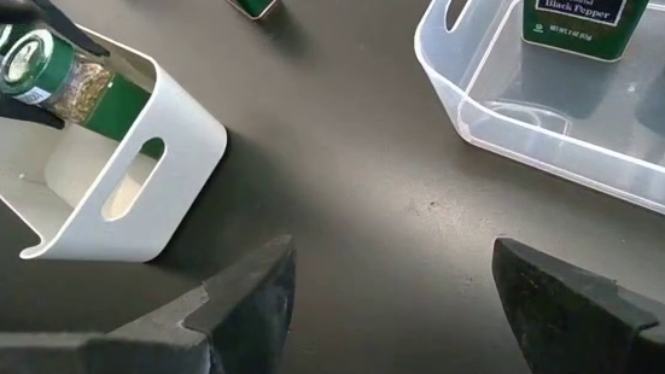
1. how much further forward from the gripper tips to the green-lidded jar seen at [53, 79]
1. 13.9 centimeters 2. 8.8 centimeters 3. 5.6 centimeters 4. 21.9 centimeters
1.
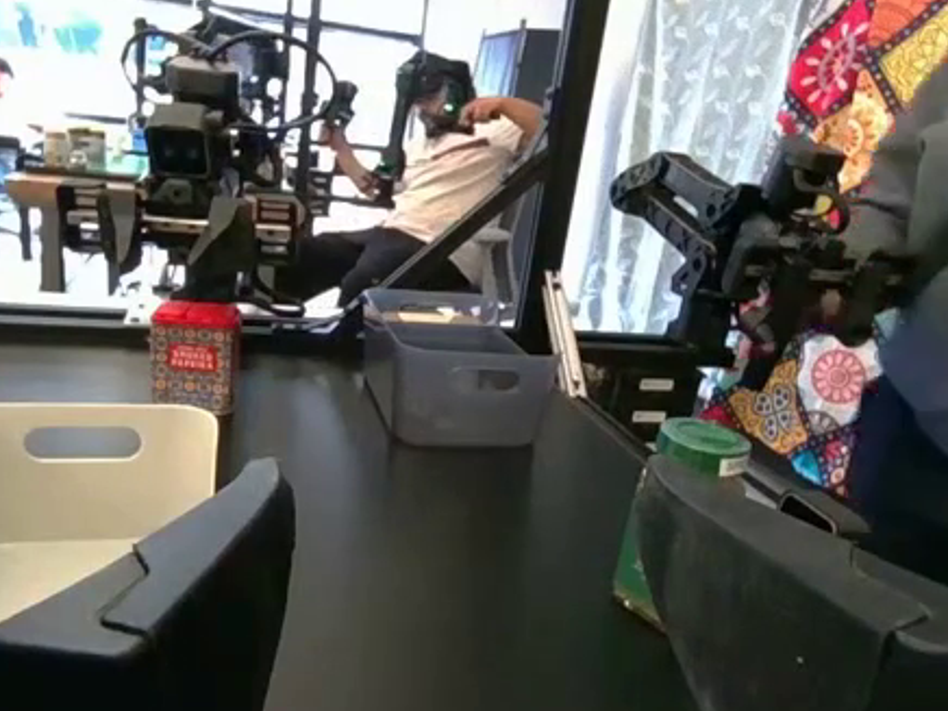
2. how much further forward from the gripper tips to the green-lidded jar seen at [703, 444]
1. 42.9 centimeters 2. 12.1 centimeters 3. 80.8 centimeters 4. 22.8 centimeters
4.
